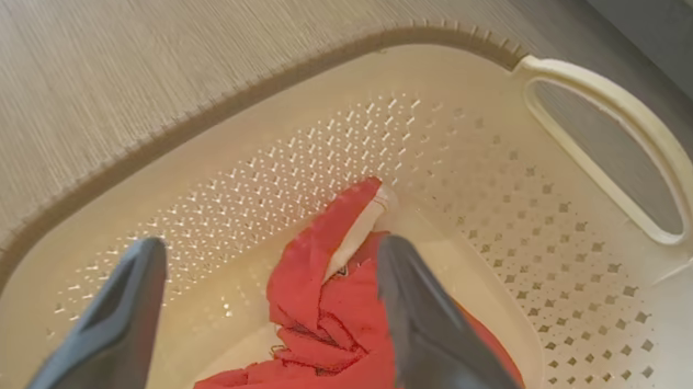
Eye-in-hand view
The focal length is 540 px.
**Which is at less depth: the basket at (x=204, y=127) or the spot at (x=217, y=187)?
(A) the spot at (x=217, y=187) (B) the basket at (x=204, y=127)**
(B)

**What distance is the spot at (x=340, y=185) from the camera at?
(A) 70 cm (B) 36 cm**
(B)

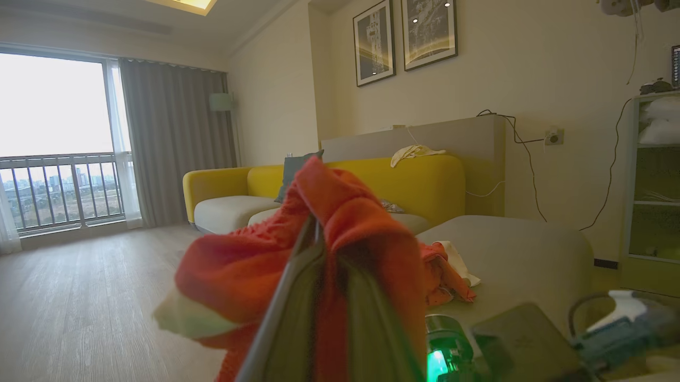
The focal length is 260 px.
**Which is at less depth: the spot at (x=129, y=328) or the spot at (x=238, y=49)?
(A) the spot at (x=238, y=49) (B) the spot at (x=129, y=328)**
(B)

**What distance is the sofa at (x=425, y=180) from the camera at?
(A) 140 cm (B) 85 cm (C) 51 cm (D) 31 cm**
(A)

